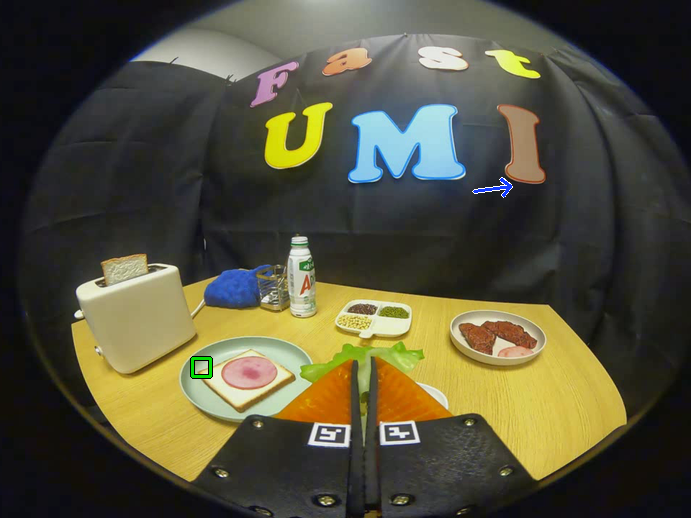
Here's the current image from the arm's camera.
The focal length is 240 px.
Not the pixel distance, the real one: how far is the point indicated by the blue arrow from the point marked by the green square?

The 3D distance between the point indicated by the blue arrow and the point marked by the green square comes to 0.855 m.

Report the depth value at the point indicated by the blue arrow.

In this image, the depth of the point indicated by the blue arrow is roughly 0.519 m.

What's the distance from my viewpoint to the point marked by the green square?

Measured from the camera, the point marked by the green square is 0.284 m away.

